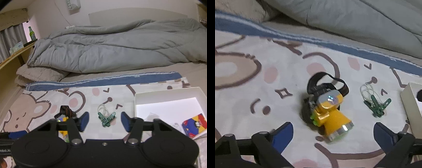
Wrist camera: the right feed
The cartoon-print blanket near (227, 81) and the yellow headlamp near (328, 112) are 0.216 meters apart.
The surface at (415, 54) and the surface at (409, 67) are 0.152 meters apart.
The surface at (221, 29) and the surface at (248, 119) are 0.290 meters apart.
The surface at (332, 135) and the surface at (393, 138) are 0.153 meters apart.
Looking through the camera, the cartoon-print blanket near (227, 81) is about 0.293 meters away.
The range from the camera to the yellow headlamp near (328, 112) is 0.255 meters.
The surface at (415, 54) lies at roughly 0.593 meters from the camera.
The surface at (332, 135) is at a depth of 0.243 meters.
